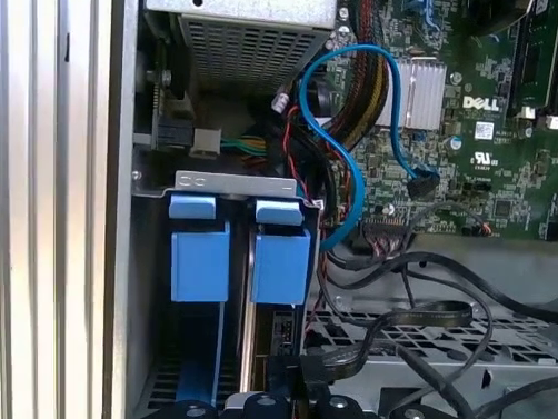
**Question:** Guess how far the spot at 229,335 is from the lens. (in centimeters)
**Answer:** 20.3 centimetres.

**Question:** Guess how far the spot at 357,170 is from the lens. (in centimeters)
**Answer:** 20.4 centimetres.

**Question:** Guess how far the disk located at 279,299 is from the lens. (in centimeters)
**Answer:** 16.6 centimetres.

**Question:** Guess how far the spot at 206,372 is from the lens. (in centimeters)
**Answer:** 23.2 centimetres.

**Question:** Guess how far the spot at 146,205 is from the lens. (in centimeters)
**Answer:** 16.1 centimetres.

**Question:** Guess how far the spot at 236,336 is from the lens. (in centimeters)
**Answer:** 17.8 centimetres.

